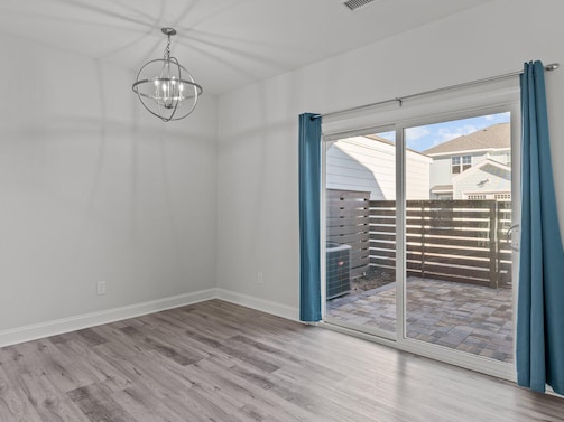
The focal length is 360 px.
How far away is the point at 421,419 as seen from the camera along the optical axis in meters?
2.10

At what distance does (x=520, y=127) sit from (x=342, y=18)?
1.59 metres

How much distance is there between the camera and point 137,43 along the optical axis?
3448 millimetres

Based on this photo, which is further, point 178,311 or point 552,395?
point 178,311

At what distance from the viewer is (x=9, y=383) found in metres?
2.56

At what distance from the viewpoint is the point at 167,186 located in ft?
14.6

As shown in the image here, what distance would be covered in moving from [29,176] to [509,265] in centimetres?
418

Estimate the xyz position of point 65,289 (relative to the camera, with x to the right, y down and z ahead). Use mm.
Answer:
(-2156, 784, 3638)

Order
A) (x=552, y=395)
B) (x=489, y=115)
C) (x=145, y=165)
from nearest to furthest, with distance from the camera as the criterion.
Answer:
1. (x=552, y=395)
2. (x=489, y=115)
3. (x=145, y=165)

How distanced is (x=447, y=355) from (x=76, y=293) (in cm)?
353

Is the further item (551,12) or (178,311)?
(178,311)

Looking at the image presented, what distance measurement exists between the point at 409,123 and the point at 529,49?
96 cm

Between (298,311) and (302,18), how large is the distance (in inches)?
112

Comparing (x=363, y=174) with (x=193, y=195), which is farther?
(x=193, y=195)

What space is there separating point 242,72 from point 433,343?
3.38 m

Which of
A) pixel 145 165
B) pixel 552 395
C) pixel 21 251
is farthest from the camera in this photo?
pixel 145 165

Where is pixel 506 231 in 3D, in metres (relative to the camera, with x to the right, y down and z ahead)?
(1.69, 0.15, 2.72)

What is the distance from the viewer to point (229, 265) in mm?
4808

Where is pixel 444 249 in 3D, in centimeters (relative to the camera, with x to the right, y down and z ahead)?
(137, 32, 304)

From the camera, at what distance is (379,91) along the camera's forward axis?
131 inches

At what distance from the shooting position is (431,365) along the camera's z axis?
9.24 feet

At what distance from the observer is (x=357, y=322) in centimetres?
356

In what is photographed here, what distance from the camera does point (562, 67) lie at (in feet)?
7.82
